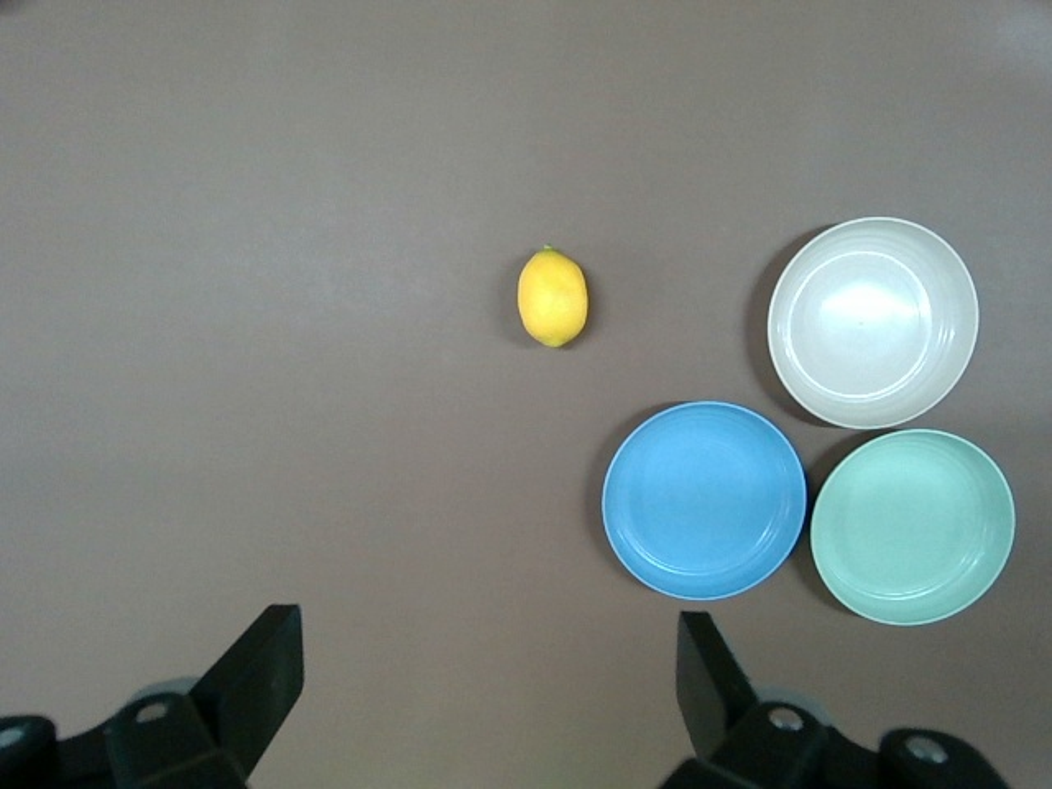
**Question:** Planning a pinch grasp on the lemon at pixel <553, 291>: how wide is it?
1) 1 cm 2) 4 cm 3) 2 cm 4) 6 cm
**Answer:** 4) 6 cm

**Question:** Planning a pinch grasp on the mint green plate at pixel <914, 513>: how wide is it?
1) 14 cm 2) 20 cm
**Answer:** 2) 20 cm

**Question:** The lemon at pixel <553, 291> — real length?
1) 9 cm 2) 18 cm
**Answer:** 1) 9 cm

